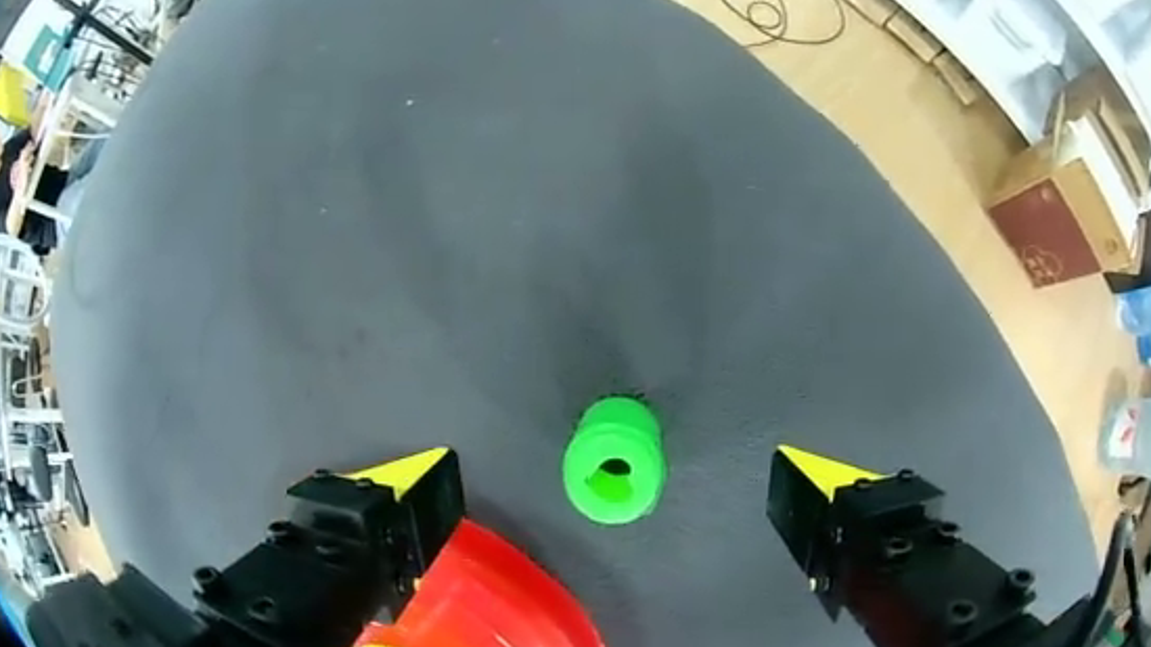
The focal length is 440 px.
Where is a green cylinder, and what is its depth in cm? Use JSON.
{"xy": [616, 451], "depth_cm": 9.9}
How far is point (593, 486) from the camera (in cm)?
9.8
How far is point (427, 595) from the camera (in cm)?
11.5
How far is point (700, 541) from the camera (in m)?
0.140
